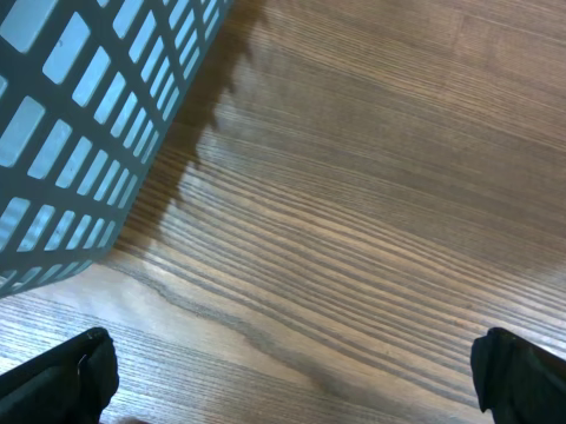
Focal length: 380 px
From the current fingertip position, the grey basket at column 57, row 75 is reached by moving 95 millimetres left, 55 millimetres up and 86 millimetres forward.
